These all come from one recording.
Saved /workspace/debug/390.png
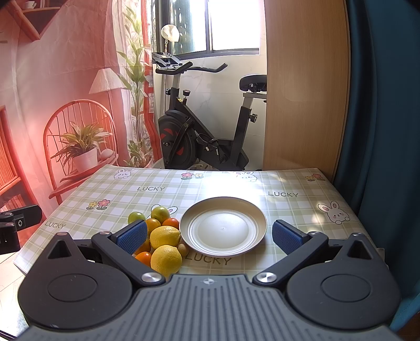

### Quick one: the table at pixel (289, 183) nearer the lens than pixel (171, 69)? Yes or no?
Yes

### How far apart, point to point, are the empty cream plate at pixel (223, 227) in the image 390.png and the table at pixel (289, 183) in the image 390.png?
28 centimetres

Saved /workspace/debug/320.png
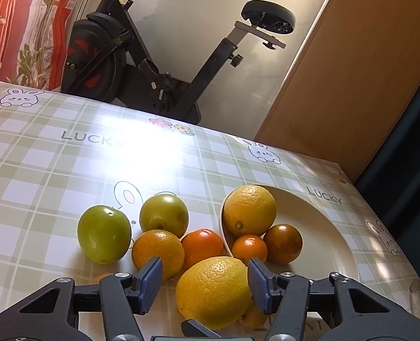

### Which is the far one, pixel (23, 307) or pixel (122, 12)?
Pixel (122, 12)

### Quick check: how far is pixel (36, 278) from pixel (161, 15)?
134 centimetres

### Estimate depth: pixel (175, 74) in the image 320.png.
132 centimetres

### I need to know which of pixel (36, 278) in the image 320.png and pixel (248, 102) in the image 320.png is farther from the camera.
Pixel (248, 102) in the image 320.png

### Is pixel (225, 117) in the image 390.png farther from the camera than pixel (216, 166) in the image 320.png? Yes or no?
Yes

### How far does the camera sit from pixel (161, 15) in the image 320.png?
117 centimetres

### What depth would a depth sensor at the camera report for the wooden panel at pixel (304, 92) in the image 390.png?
58 centimetres

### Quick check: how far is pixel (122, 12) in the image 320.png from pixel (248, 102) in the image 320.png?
78 centimetres

